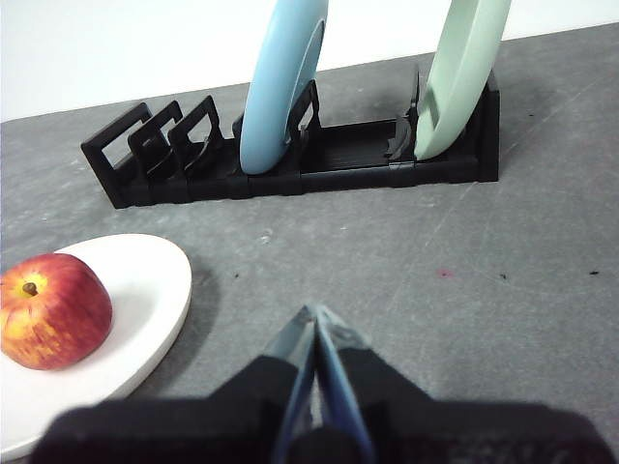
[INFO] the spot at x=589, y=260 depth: 28.3 cm
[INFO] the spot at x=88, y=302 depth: 28.6 cm
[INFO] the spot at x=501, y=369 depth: 23.5 cm
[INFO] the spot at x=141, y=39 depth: 77.7 cm
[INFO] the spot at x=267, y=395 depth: 7.9 cm
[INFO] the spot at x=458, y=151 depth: 38.4 cm
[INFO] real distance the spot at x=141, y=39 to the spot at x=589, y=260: 78.1 cm
